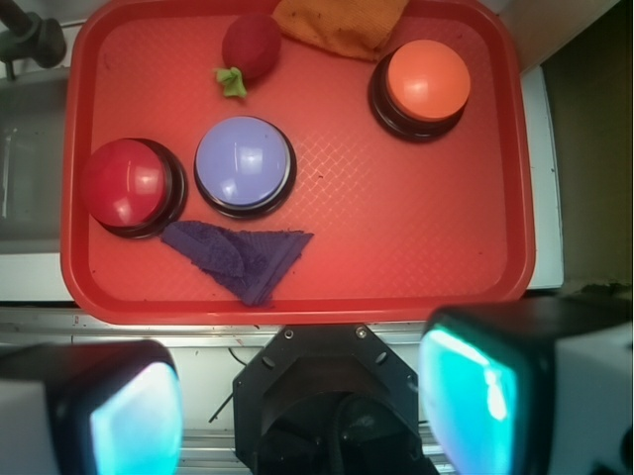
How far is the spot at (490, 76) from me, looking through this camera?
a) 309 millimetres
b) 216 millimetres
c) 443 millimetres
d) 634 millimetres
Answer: a
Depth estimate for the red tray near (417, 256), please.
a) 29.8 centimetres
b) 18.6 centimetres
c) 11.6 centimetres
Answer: a
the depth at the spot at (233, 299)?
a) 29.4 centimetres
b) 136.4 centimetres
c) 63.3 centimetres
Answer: a
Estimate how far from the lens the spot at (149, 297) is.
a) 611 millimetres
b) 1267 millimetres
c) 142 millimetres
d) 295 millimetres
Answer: d
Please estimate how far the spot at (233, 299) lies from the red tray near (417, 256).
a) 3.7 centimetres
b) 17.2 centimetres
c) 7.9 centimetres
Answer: b
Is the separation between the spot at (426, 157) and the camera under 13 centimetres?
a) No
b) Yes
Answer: a
